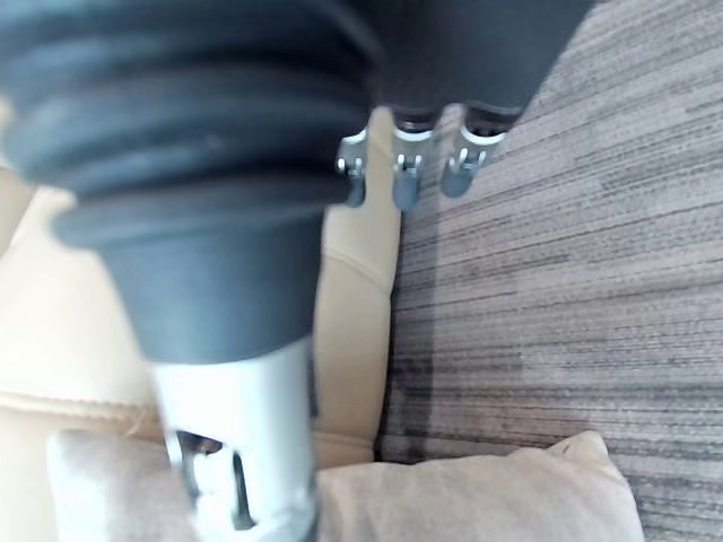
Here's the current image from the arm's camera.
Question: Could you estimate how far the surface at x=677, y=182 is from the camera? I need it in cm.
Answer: 38.1

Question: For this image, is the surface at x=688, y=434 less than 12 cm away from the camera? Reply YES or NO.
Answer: NO.

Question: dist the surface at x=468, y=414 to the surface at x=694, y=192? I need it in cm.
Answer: 35.4

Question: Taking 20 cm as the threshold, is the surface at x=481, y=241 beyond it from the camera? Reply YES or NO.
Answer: YES.

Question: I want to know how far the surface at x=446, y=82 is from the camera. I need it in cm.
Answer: 7.8

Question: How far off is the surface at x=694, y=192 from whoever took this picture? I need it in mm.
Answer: 366

